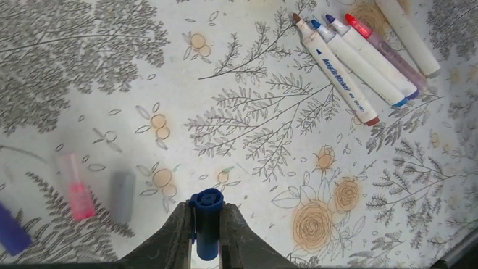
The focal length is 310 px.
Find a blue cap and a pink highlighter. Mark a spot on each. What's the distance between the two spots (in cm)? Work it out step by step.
Blue cap: pixel (11, 235), depth ≈ 16.8 cm
Pink highlighter: pixel (77, 193), depth ≈ 17.8 cm
Offset across the image ≈ 3.9 cm
Depth offset = 17.8 − 16.8 = 1.0 cm
Total distance = √(offset across the image² + depth offset²) = √(3.9² + 1.0²) = 4.0 cm
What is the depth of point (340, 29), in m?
0.244
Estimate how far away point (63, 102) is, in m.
0.182
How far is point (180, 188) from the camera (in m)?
0.210
